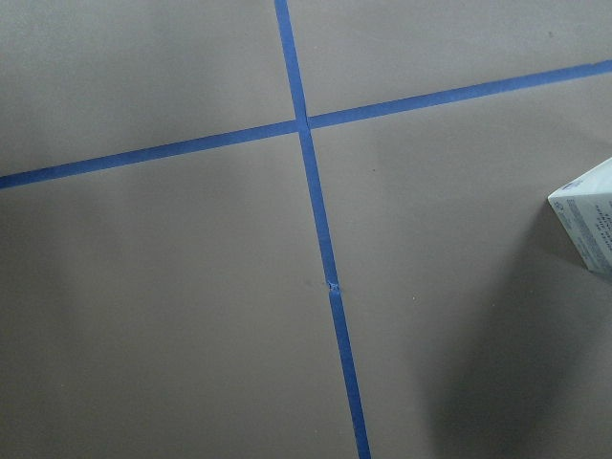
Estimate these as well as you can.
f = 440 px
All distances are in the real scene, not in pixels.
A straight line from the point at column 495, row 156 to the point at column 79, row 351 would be 37 cm long.
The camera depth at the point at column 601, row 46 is 35 cm.
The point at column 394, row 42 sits 35 cm from the camera.
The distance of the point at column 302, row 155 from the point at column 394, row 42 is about 11 cm.
